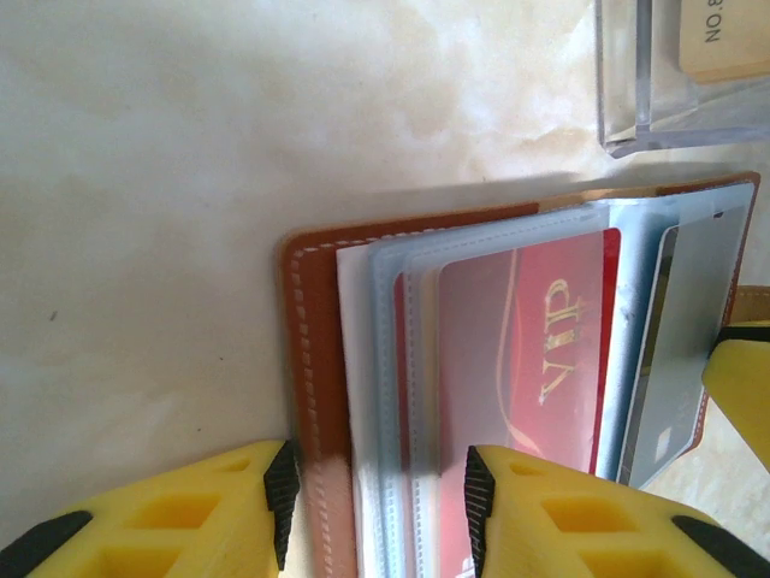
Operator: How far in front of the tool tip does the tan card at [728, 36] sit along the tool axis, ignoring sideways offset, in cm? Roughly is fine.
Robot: The remaining forward travel before the fingers are even with the tan card at [728, 36] is 5 centimeters.
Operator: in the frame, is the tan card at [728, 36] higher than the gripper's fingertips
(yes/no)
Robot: Yes.
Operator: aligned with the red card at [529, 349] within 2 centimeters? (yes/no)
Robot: No
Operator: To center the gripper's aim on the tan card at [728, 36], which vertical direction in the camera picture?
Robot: To line up on the tan card at [728, 36], the camera view shows the gripper should go up.
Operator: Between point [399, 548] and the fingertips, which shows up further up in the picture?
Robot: In the picture, the fingertips appear further up.
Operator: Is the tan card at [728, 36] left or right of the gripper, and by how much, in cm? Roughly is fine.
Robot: The lateral move that lines the hand up with the tan card at [728, 36] is 8 centimeters to the right.
